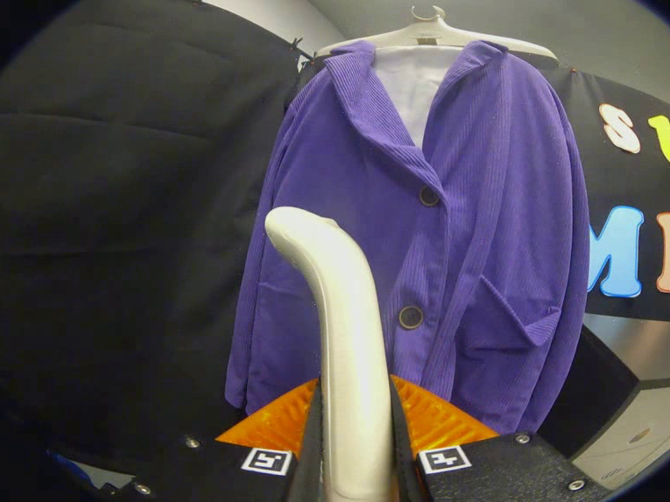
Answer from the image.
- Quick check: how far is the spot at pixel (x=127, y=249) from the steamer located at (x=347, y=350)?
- 77.1 cm
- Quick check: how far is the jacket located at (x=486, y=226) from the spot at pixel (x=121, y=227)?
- 79.4 cm
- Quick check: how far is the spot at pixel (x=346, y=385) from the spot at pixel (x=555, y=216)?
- 24.6 cm
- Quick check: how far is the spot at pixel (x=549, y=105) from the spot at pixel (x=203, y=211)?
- 85.9 cm
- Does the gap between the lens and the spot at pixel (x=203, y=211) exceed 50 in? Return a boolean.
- False
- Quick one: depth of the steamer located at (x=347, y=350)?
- 12.0 cm
